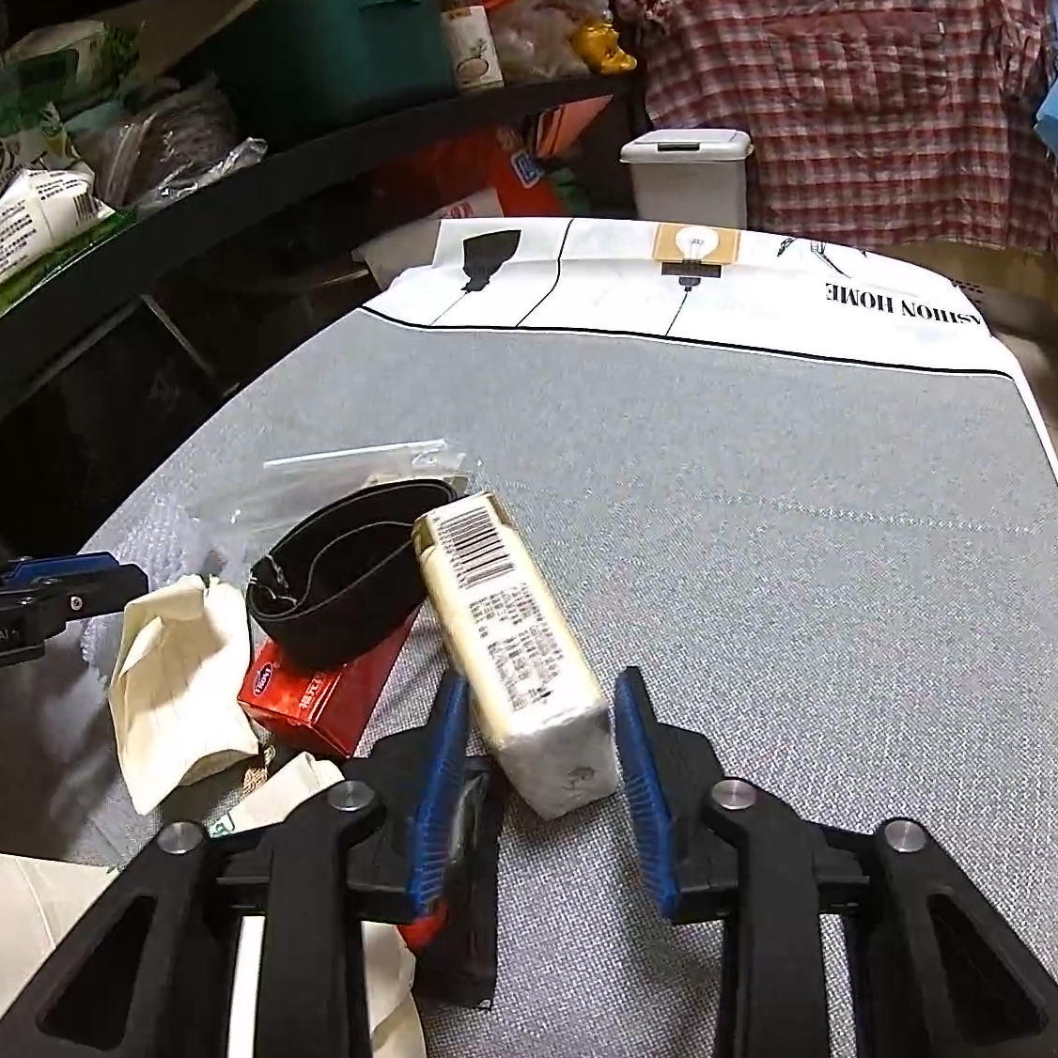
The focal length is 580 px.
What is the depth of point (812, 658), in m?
0.16
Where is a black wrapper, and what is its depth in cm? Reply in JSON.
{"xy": [461, 910], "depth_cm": 12.7}
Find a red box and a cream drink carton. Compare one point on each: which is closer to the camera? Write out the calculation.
Red box: pixel (320, 690), depth ≈ 15.7 cm
Cream drink carton: pixel (508, 647), depth ≈ 12.2 cm
Comparison: 12.2 < 15.7
Closer to the camera: cream drink carton
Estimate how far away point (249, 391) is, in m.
0.32
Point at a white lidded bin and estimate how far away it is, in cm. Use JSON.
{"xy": [687, 178], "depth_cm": 72.3}
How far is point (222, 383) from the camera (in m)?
0.48
